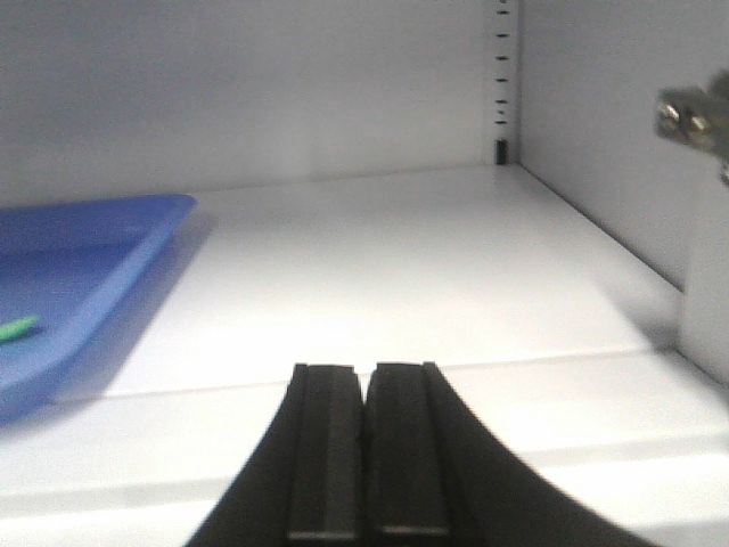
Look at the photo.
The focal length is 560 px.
The distance from the camera to the point at (x=164, y=299) is three hundred seventeen millimetres.
The camera is separated from the point at (x=548, y=503) by seventy millimetres.
The distance of the point at (x=164, y=299) from the point at (x=449, y=125) is about three hundred thirty-nine millimetres.
The nearer to the camera, of the point at (x=239, y=515) and the point at (x=703, y=336), is the point at (x=239, y=515).
The real-world distance between the point at (x=124, y=447) and the point at (x=239, y=515) is approximately one hundred fifty-three millimetres.
